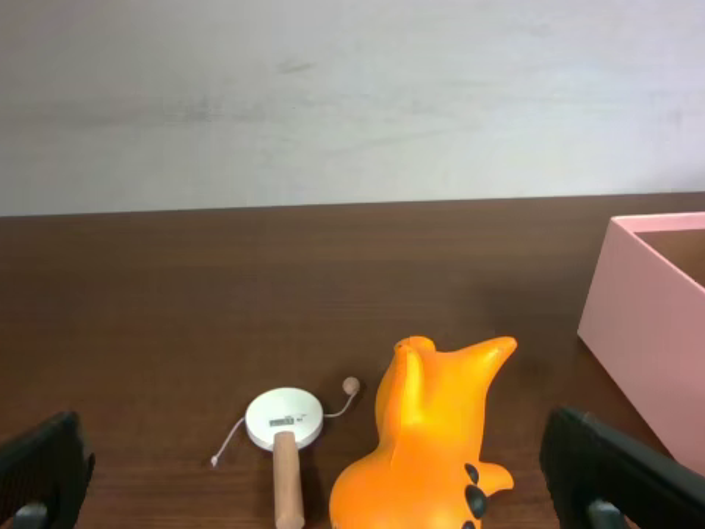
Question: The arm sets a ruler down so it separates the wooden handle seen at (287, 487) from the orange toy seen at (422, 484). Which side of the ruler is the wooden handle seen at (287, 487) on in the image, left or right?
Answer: Left.

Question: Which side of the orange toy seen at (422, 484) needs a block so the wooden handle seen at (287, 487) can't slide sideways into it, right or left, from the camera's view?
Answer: Left.

